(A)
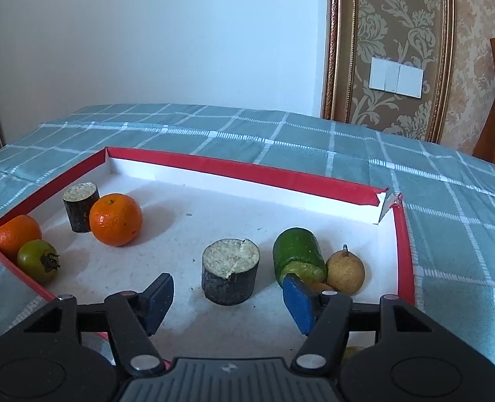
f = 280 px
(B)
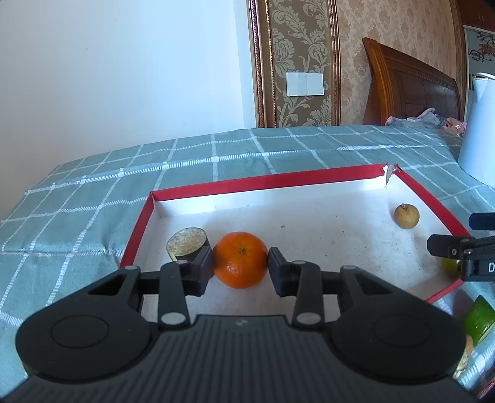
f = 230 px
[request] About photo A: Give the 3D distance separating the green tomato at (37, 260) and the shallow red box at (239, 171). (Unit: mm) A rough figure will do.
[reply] about 191 millimeters
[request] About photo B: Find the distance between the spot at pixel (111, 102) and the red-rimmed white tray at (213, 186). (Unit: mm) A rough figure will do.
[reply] about 607 millimeters
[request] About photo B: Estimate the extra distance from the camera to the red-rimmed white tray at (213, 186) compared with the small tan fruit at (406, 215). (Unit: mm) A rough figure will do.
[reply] about 64 millimeters
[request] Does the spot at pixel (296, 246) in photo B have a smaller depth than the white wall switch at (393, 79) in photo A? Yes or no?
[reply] yes
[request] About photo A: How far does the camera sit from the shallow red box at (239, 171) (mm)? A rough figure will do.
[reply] about 267 millimeters
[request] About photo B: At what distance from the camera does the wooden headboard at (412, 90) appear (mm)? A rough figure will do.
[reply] about 952 millimeters
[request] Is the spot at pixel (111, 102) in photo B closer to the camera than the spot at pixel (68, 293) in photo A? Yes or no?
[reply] no
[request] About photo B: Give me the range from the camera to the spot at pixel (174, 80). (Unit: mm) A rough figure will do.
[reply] about 669 millimeters
